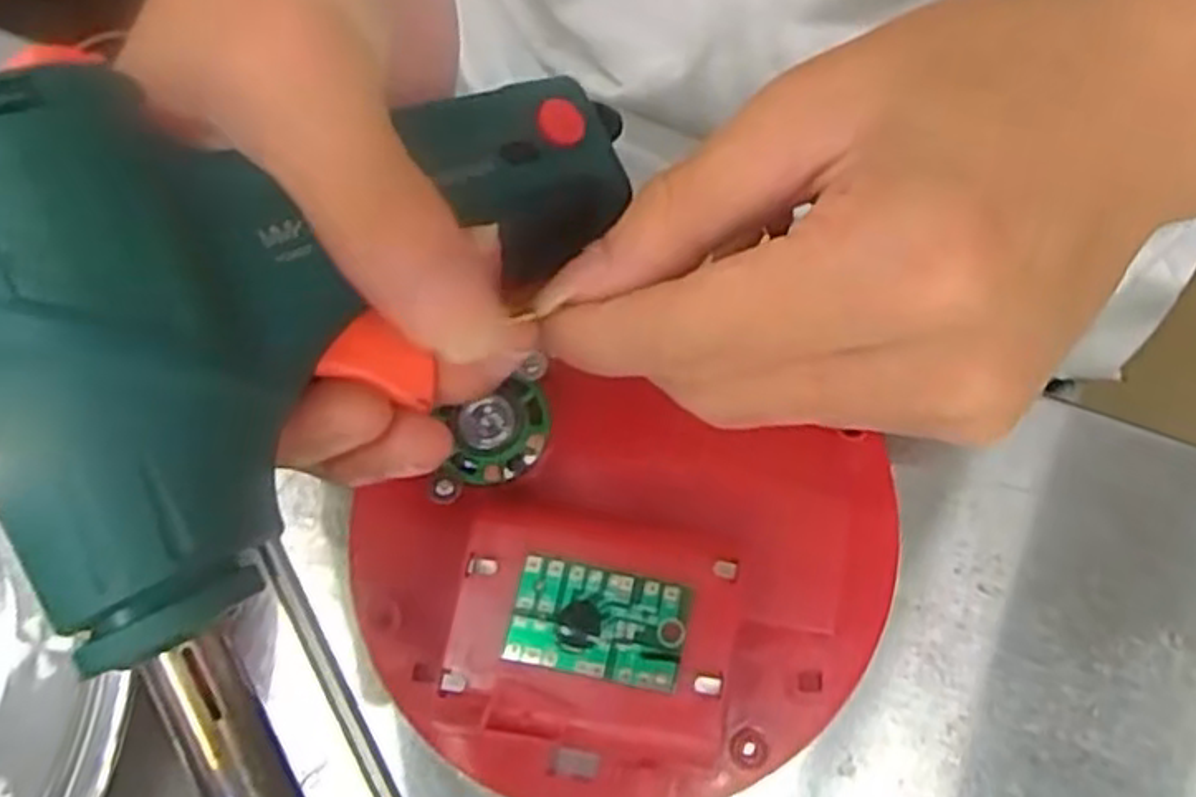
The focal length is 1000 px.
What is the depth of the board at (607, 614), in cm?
20.7
